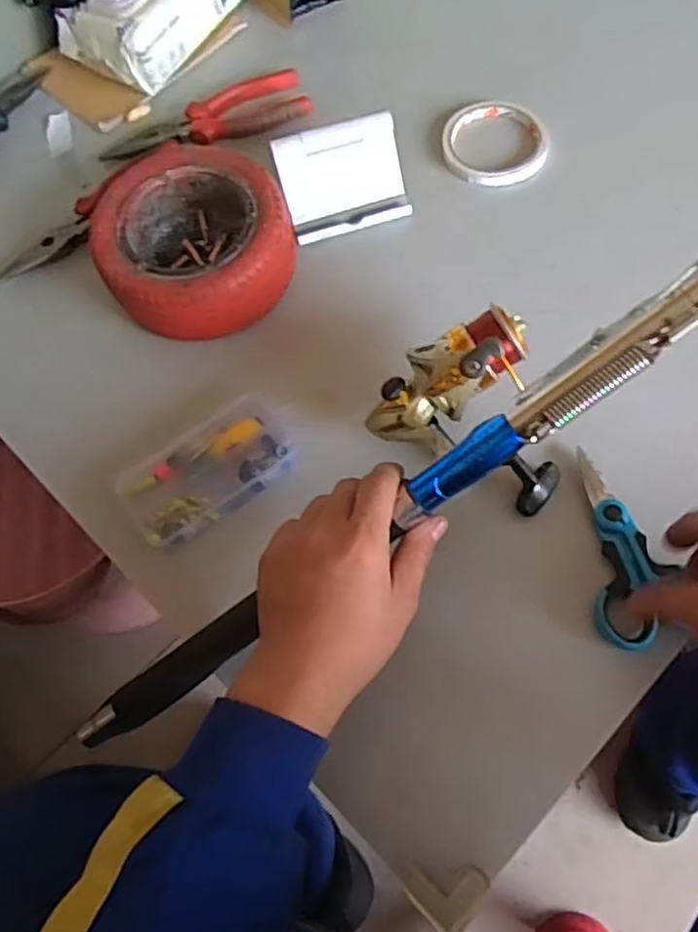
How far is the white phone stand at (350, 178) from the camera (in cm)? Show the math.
Edge pixels: (283, 195), (399, 161)
True span across the line of sight: about 10.0 cm
Apparent span = sqrt((399 - 283)^2 + (195 - 161)^2) = 121 px
Focal length: about 680 px
Depth = focal length * true span / apparent span = 680 * 10.0 / 121 = 56.2 cm
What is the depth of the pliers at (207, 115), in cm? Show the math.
Edge pixels: (98, 157), (297, 90)
True span across the line of sight: about 19.1 cm
Apparent span = sqrt((297 - 98)^2 + (157 - 90)^2) = 210 px
Depth = focal length * true span / apparent span = 680 * 19.1 / 210 = 61.8 cm
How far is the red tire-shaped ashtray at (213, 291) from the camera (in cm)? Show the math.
Edge pixels: (87, 243), (296, 243)
True span across the line of sight: about 16.5 cm
Apparent span = 296 - 87 = 209 px
Depth = focal length * true span / apparent span = 680 * 16.5 / 209 = 53.7 cm
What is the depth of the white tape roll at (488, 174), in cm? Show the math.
Edge pixels: (440, 144), (549, 144)
True span across the line of sight: about 9.7 cm
Apparent span = 549 - 440 = 109 px
Depth = focal length * true span / apparent span = 680 * 9.7 / 109 = 60.5 cm
